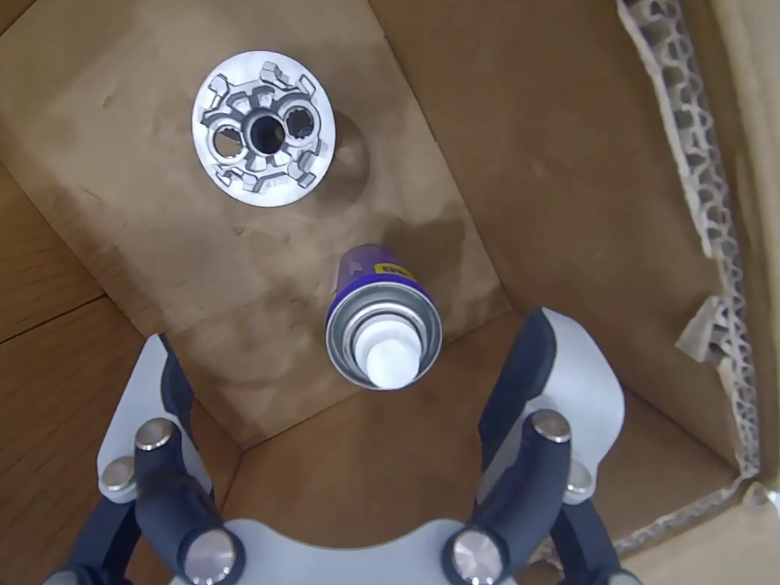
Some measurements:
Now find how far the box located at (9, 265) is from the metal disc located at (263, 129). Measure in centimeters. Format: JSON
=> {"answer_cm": 14.7}
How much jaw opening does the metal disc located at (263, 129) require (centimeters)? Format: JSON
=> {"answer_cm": 5.8}
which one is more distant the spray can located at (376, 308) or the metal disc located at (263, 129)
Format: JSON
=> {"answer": "metal disc"}
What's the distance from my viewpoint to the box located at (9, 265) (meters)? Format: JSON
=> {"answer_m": 0.171}
